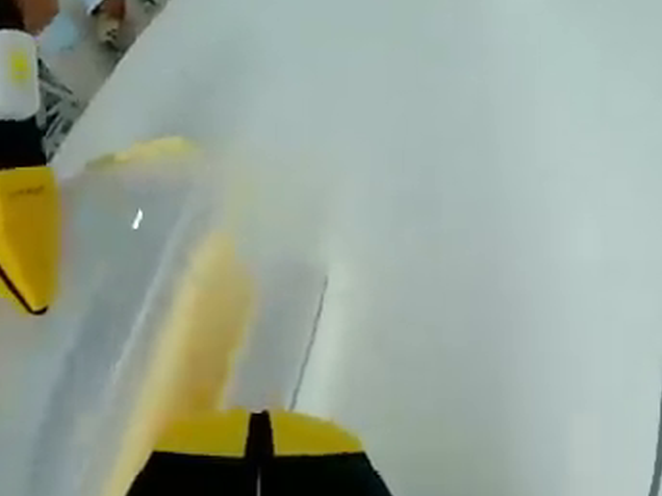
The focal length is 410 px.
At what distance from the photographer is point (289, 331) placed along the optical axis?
0.176 m

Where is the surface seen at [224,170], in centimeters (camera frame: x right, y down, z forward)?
(-6.9, -5.2, 25.8)

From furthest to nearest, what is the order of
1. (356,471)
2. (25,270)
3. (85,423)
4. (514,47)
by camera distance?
(514,47) > (85,423) > (25,270) > (356,471)

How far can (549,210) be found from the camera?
155 mm

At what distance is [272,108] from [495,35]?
16.3 centimetres

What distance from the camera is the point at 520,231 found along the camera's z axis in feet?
0.515

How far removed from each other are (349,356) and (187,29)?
49.7 centimetres

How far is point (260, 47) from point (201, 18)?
213 mm

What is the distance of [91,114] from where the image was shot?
0.457m

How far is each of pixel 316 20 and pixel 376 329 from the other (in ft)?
0.936

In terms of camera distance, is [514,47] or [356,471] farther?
[514,47]

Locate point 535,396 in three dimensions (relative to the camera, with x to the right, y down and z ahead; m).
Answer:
(0.074, 0.051, 0.123)

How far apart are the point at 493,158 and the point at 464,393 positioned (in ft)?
0.351

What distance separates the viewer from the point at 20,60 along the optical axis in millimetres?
96

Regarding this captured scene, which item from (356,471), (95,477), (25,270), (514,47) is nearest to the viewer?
(356,471)

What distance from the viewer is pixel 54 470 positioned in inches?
6.90

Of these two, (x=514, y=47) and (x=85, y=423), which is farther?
(x=514, y=47)

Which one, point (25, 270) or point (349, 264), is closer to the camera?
point (25, 270)

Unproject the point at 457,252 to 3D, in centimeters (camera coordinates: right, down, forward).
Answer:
(5.3, 0.2, 16.5)

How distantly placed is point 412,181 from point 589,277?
0.095 meters

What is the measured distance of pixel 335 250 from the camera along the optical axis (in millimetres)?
189

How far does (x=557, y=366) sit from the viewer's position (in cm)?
12.6

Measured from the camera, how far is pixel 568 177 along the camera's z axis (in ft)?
0.520
